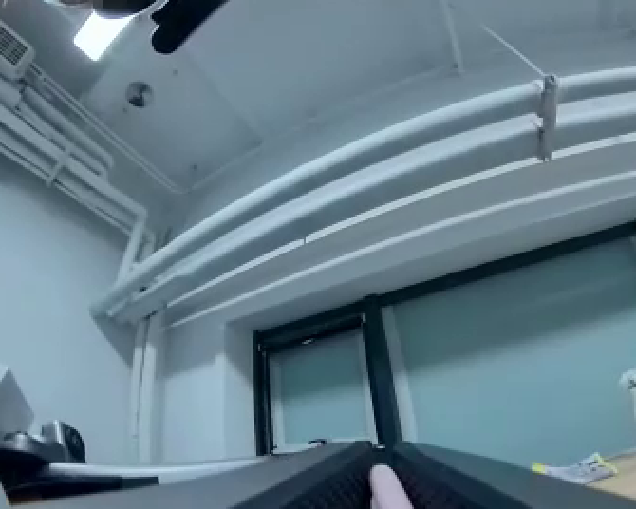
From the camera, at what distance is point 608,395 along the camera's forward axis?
0.741 metres

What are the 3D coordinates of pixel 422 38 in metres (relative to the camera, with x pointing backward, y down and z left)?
(-1.603, -1.429, -0.586)

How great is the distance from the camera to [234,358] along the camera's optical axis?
1723mm

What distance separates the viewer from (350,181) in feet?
4.121

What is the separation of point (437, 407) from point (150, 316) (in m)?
1.982

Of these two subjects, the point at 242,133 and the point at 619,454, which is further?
the point at 242,133

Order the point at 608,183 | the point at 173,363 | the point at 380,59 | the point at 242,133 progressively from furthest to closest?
the point at 242,133, the point at 173,363, the point at 380,59, the point at 608,183

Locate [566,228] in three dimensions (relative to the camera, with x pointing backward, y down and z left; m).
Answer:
(-1.053, -0.172, -1.162)

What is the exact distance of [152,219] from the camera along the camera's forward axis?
2543 millimetres

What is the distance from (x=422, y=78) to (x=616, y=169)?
1.332 meters

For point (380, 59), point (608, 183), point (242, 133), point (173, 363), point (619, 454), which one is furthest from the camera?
point (242, 133)

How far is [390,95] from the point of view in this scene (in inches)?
72.35

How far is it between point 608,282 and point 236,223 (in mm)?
1828

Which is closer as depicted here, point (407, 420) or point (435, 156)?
point (435, 156)

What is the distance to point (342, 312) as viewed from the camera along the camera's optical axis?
1.654 metres

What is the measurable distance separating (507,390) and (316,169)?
4.222ft

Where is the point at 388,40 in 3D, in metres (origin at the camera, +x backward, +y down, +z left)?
(-1.654, -1.400, -0.375)

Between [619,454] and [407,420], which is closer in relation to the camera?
[619,454]

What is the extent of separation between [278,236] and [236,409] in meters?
1.032

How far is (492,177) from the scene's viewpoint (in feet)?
3.684

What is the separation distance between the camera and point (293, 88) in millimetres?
1969

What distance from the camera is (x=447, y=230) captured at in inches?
49.48

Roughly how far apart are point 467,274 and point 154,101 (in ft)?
8.139
